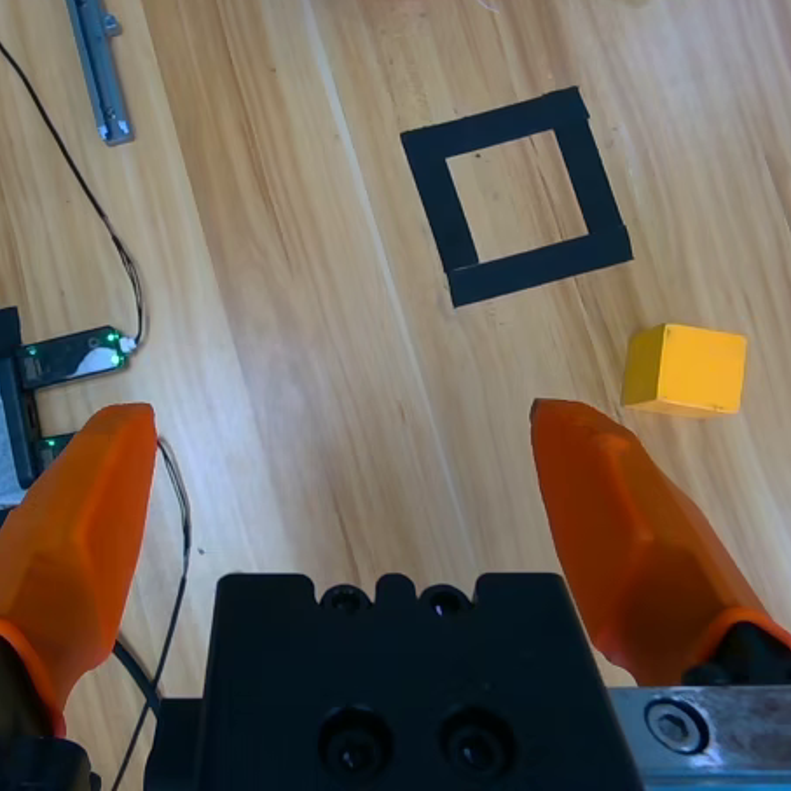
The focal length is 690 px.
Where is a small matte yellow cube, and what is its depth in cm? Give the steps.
Position in the image: (685, 371)
Endpoints: (678, 415), (691, 327)
Apparent size = sqrt((691 - 678)^2 + (415 - 327)^2) = 89 px
Actual size: about 4.4 cm
Distance from the camera = focal length * actual size / apparent size = 690 * 4.4 / 89 = 34.1 cm
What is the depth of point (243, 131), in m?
0.377
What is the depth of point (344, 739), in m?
0.066
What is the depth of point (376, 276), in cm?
37.1
